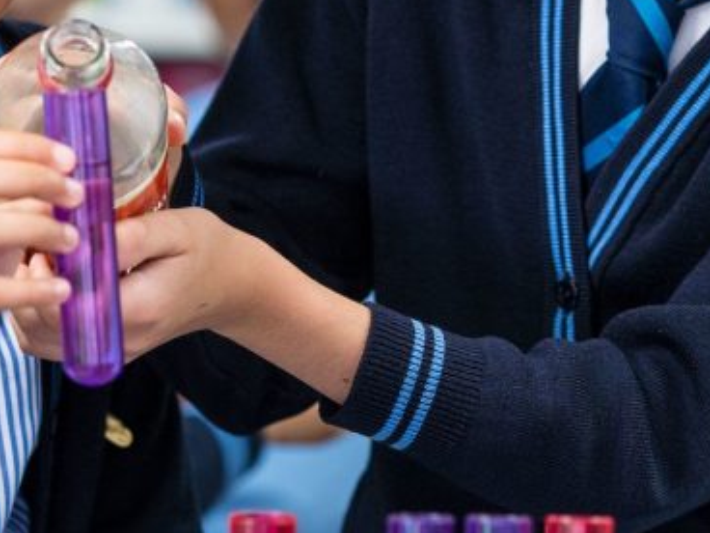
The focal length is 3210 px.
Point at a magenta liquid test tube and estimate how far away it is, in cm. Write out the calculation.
Pixel: (97, 209)
Edges: (74, 20), (97, 383)
Span in the image = sqrt((97 - 74)**2 + (383 - 20)**2) = 364 px
True span ~ 13.9 cm
Distance = focal length * true span / span in the image = 3210 * 13.9 / 364 = 122.6 cm
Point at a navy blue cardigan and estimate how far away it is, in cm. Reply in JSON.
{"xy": [618, 284], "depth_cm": 154.5}
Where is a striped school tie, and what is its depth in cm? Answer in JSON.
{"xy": [629, 49], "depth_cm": 157.0}
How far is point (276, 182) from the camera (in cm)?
162.3
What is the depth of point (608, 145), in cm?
157.1
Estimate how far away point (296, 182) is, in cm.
162.4
